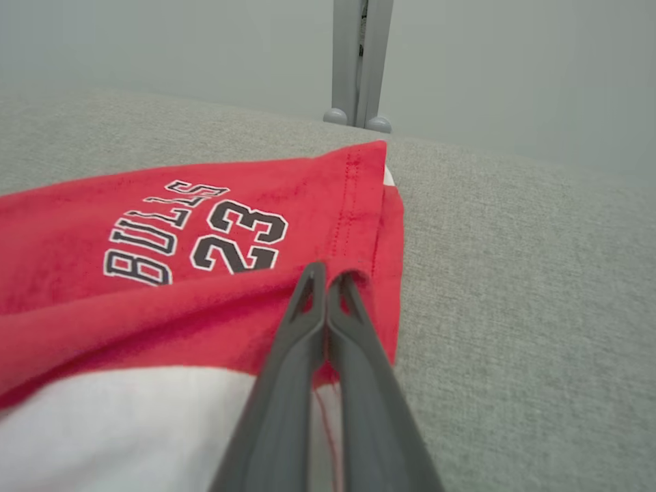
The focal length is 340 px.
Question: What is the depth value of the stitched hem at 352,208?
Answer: 15.3 centimetres

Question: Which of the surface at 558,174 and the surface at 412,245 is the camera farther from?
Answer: the surface at 558,174

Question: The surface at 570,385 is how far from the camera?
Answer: 11.6 centimetres

